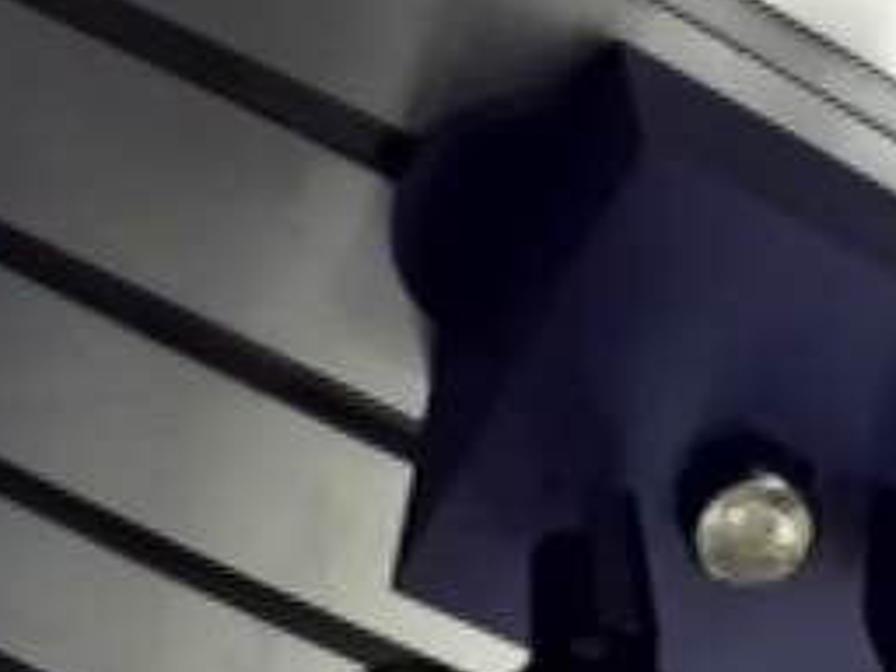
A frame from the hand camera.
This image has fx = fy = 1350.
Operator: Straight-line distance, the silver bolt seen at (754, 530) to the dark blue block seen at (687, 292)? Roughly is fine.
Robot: approx. 3 cm
